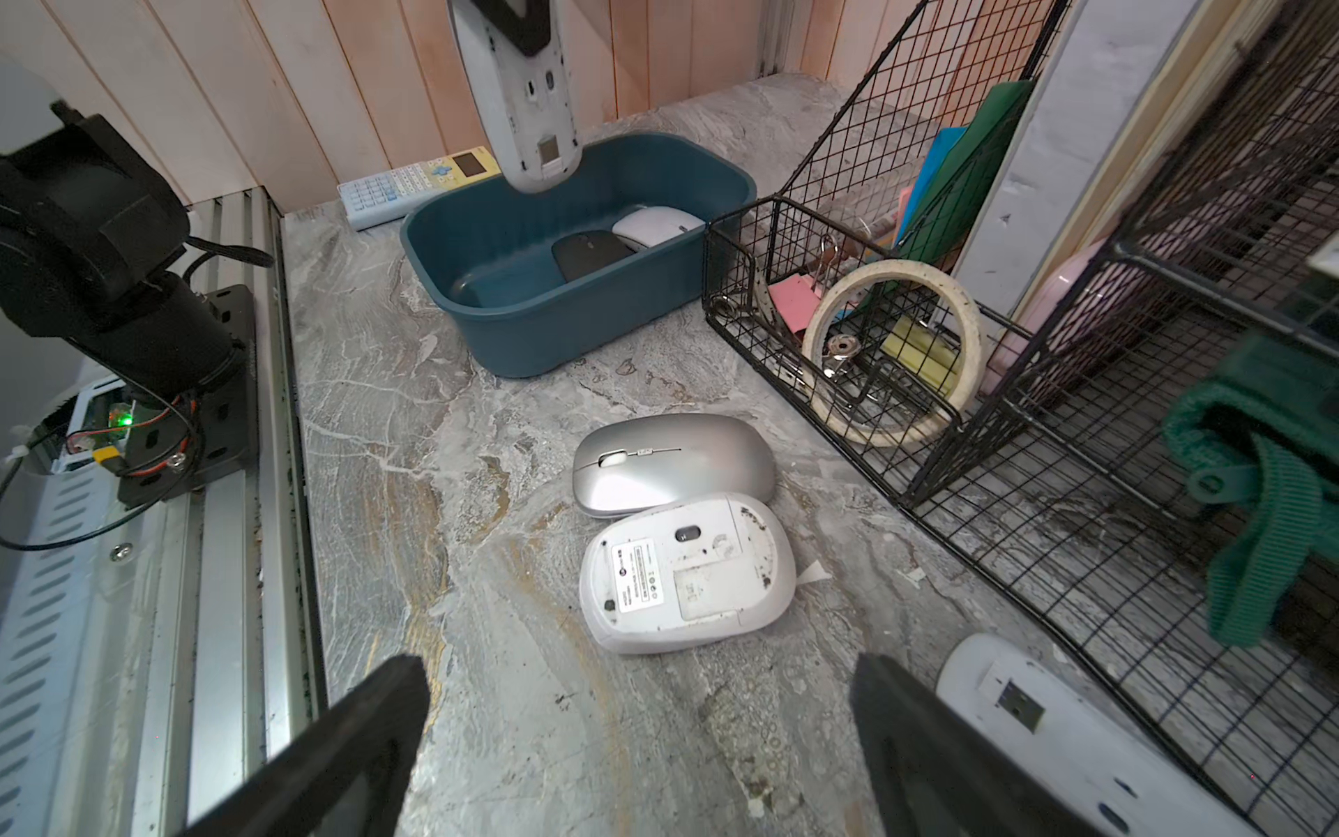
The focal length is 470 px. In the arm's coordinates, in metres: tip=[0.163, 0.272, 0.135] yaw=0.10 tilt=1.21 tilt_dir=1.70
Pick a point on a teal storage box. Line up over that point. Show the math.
Teal storage box: pixel (481, 236)
Spot straight below the gripper: (665, 775)
Gap right in the picture ~ -0.144 m
Gap up in the picture ~ 0.331 m
Picture right, in the arm's axes = (cos(yaw), sin(yaw)) = (cos(0.10), sin(0.10)) = (0.995, 0.100)
Picture up, in the arm's axes = (-sin(yaw), cos(yaw)) = (-0.100, 0.995)
Move = gap right * picture right + gap up * picture up = -0.144 * (0.995, 0.100) + 0.331 * (-0.100, 0.995) = (-0.176, 0.315) m
Goal = tip + move = (0.163, 0.272) + (-0.176, 0.315) = (-0.013, 0.587) m
Distance to move = sqrt((-0.176)**2 + 0.315**2) = 0.361 m
Lined up before the move (within 0.02 m)? 0.361 >= 0.02, so no
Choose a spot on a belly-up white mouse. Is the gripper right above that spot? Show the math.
Belly-up white mouse: pixel (690, 570)
Spot straight below the gripper: (665, 775)
Gap right in the picture ~ 0.014 m
Gap up in the picture ~ 0.066 m
Picture right, in the arm's axes = (cos(yaw), sin(yaw)) = (cos(0.10), sin(0.10)) = (0.995, 0.100)
Picture up, in the arm's axes = (-sin(yaw), cos(yaw)) = (-0.100, 0.995)
Move = gap right * picture right + gap up * picture up = 0.014 * (0.995, 0.100) + 0.066 * (-0.100, 0.995) = (0.007, 0.067) m
Goal = tip + move = (0.163, 0.272) + (0.007, 0.067) = (0.170, 0.339) m
Distance to move = sqrt(0.007**2 + 0.067**2) = 0.067 m
Lined up (within 0.02 m)? 0.067 >= 0.02, so no
